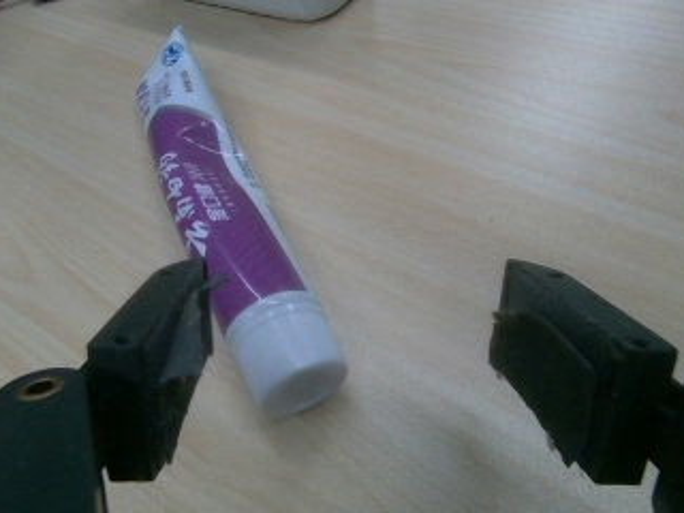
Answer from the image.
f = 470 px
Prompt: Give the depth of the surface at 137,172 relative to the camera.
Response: 8.2 in or so.

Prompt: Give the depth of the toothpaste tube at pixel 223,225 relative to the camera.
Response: 5.7 in or so.

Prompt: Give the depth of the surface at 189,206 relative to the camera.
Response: 5.9 in or so.

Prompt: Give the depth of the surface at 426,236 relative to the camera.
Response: 6.7 in or so.

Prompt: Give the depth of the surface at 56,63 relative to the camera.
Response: 10.8 in or so.

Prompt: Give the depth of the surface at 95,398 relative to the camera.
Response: 2.5 in or so.

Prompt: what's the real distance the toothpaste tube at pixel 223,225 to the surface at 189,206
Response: Approximately 0.6 in.

